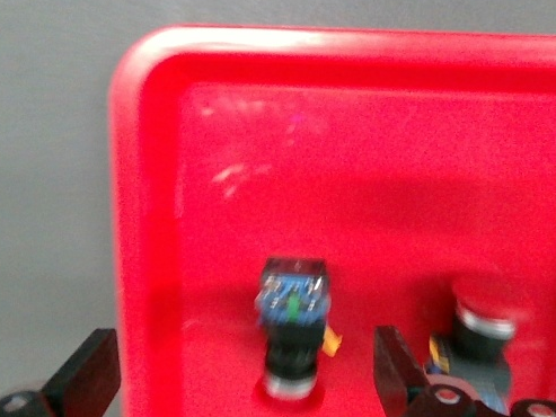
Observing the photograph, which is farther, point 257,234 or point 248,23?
point 257,234

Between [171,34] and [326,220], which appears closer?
[171,34]

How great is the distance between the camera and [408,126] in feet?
0.73

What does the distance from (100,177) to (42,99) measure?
0.169 feet

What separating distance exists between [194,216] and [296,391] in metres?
0.11

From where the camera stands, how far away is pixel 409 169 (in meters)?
0.23

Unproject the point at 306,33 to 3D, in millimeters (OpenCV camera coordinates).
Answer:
(13, -79, 192)

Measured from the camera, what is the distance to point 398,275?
245mm

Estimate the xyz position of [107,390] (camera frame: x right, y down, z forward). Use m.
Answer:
(-0.056, 0.059, 0.144)

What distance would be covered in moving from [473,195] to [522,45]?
0.08m

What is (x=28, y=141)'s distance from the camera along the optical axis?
0.24m

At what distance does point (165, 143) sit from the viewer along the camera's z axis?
0.22 meters

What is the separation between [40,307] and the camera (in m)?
0.26

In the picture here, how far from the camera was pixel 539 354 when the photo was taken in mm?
252

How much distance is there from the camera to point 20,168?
0.793 feet

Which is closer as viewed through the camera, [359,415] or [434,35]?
[434,35]

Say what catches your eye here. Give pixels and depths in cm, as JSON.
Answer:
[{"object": "red tray", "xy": [362, 141], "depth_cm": 22.7}]

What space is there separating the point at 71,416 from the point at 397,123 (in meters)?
0.19
